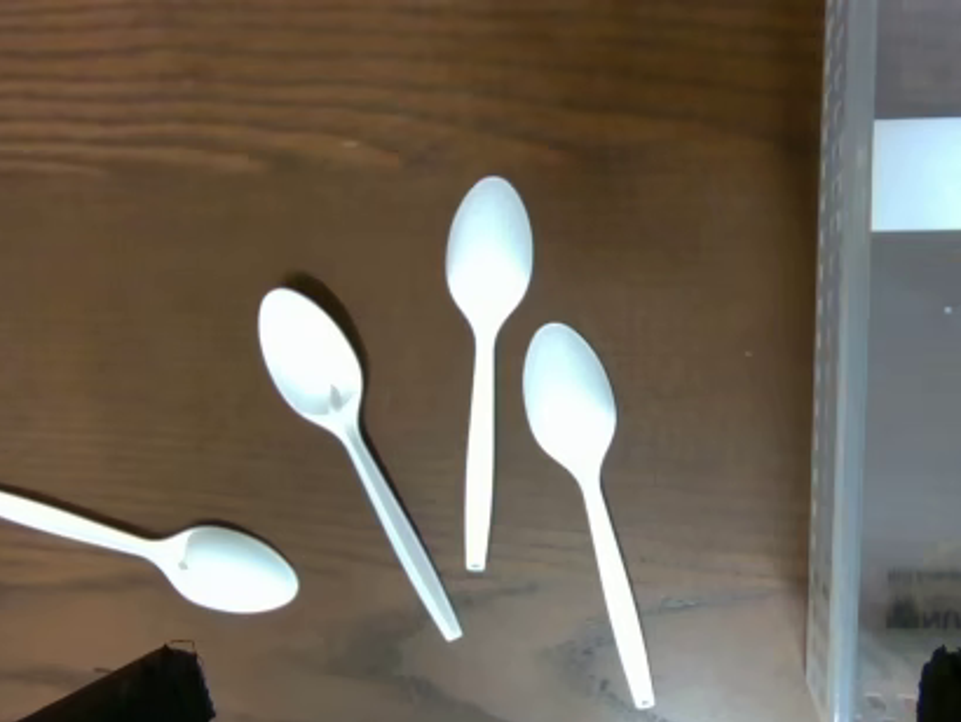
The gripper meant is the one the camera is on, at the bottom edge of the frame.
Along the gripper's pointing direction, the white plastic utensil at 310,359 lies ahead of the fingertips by 23.3 centimetres.
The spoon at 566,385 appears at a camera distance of 32.3 centimetres.
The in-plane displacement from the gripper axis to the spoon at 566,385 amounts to 0.5 centimetres right and 5.6 centimetres down.
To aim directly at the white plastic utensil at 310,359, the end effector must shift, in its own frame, down.
